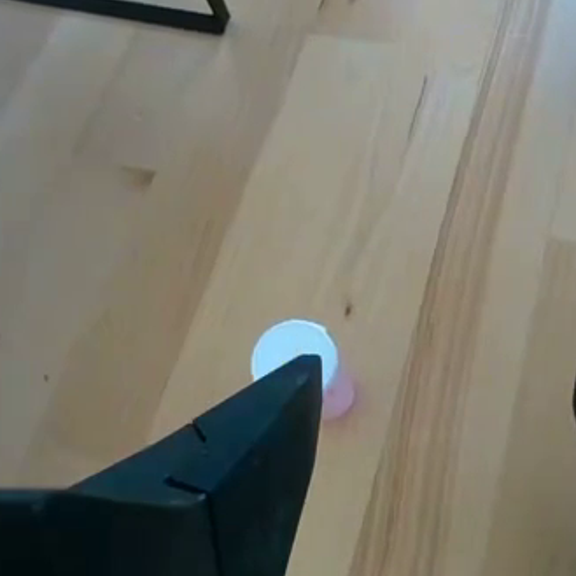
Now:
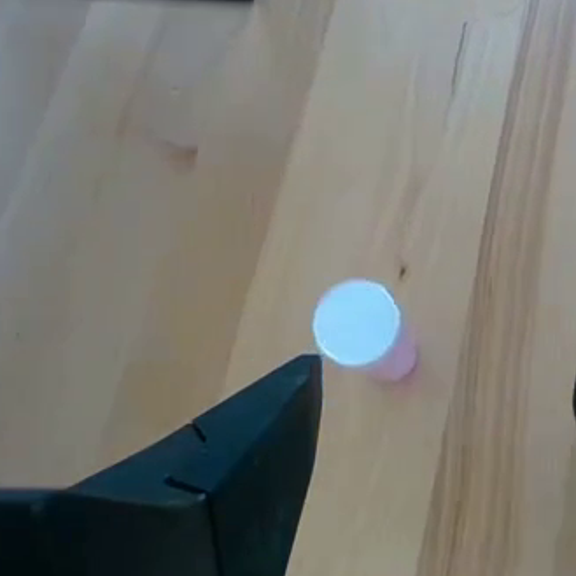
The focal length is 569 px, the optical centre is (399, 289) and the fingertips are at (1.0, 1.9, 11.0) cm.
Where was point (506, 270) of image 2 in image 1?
[449, 316]
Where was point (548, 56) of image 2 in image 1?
[502, 116]
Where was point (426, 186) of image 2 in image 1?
[376, 230]
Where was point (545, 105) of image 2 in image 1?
[496, 162]
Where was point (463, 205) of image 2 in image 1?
[410, 251]
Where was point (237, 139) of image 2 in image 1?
[194, 167]
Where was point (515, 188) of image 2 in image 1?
[462, 238]
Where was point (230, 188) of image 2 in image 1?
[182, 215]
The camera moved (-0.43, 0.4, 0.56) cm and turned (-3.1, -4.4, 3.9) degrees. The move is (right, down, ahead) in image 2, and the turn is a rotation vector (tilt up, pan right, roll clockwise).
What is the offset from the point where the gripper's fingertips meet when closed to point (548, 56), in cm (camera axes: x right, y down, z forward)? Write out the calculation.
Match in image 1: (502, 116)
Lens distortion: small
Without the rotation = (502, 116) rotated by (3.1, 4.4, -3.9) degrees = (537, 70)
Parallax in y = 70 - 56 = 14 px
Pixels from centre = 70 - 289 = -219 px
Depth = (focal length × move down - pixels from centre × move ahead) / parallax = (569 × 0.4 - (-219) × 0.56) / 14 = (227.6 - (-122.64)) / 14 = 350.24 / 14 = 25.0 cm
Right of the camera = (x - centre x) × depth / focal length = (548 - 399) × 25.0 / 569 = 6.5 cm
Down from the camera = (y - centre y) × depth / focal length = (56 - 289) × 25.0 / 569 = -10.2 cm
From the fingertips = (right, down, depth) - fingertips = (6.5, -10.2, 25.0) - (1.0, 1.9, 11.0) = (5.5, -12.1, 14.0) cm
Would closing now pinch that exact spot? no
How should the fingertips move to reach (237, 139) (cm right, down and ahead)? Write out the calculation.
Match in image 1: (194, 167)
Lens distortion: small, but the point shifts too little to triangulate reliably
Depth by eye ≈ 26.9 cm
Right of the camera = (x - centre x) × depth / focal length = (237 - 399) × 26.9 / 569 = -7.7 cm
Down from the camera = (y - centre y) × depth / focal length = (139 - 289) × 26.9 / 569 = -7.1 cm
From the fingertips = (right, down, depth) - fingertips = (-7.7, -7.1, 26.9) - (1.0, 1.9, 11.0) = (-8.7, -9.0, 15.9) cm
Would closing now pinch that exact spot? no
